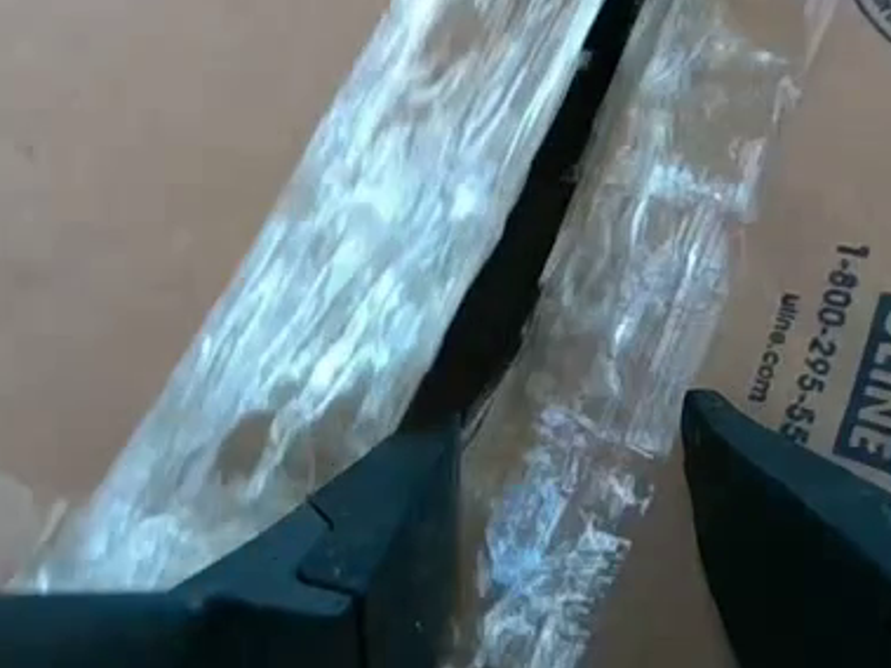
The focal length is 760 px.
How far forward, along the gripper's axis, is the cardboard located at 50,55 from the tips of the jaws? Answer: 7.6 centimeters
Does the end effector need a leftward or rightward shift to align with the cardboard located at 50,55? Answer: left
